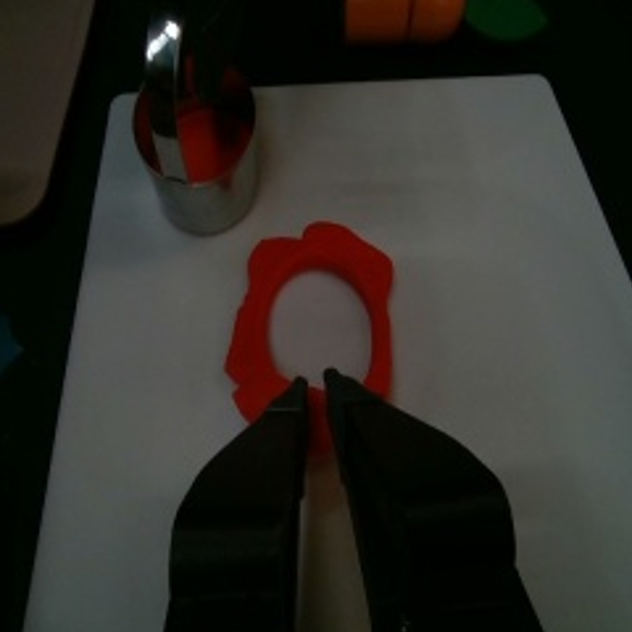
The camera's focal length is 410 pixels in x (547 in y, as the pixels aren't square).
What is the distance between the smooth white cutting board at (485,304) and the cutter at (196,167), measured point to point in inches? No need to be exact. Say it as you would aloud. Five inches.
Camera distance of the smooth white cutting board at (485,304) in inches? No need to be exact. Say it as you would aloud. Six inches.
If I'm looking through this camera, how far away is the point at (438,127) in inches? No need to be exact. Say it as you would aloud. Eight inches.
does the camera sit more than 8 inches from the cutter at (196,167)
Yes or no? No.
